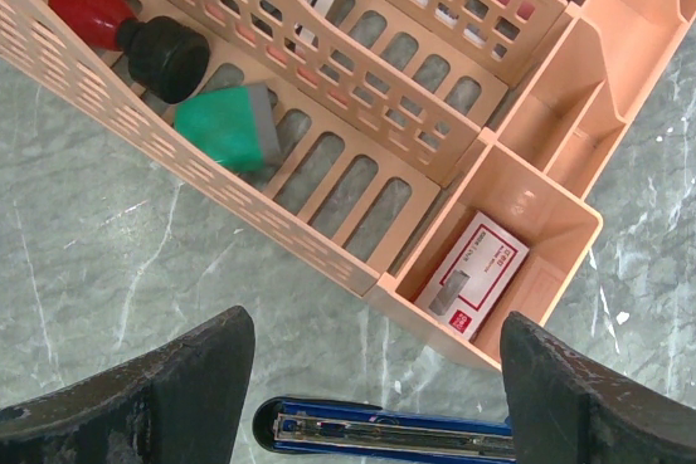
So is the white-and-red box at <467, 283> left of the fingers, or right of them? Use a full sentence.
With respect to the fingers, the white-and-red box at <467, 283> is located on the right.

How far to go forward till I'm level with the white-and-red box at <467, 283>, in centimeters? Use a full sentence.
In the pointing direction, the distance still to close between the jaws and the white-and-red box at <467, 283> is 10.0 cm.

